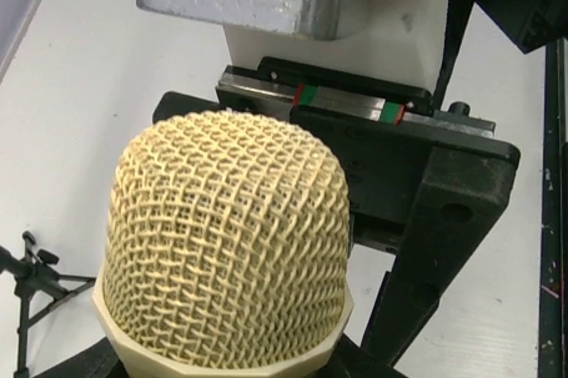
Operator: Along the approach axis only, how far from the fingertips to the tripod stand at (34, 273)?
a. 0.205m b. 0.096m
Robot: a
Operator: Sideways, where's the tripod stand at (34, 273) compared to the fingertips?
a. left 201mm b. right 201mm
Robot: a
